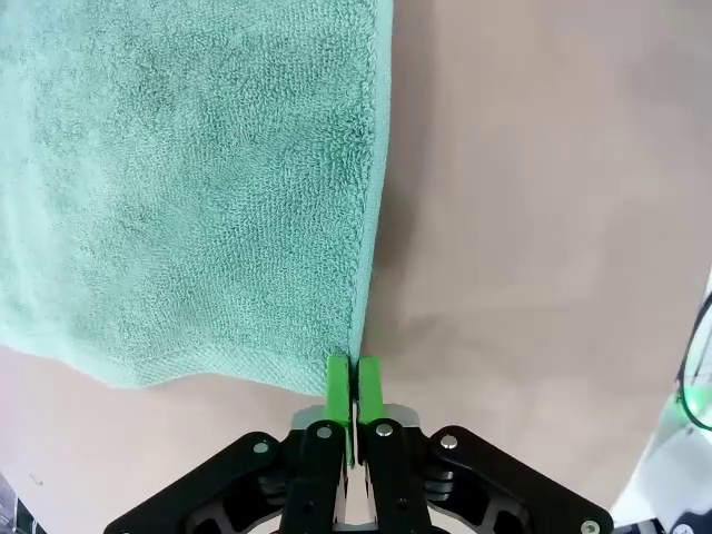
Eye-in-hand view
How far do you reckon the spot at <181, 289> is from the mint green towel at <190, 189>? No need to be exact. 43 millimetres.
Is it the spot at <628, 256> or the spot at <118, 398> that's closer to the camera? The spot at <628, 256>.
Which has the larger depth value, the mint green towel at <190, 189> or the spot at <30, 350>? The spot at <30, 350>.
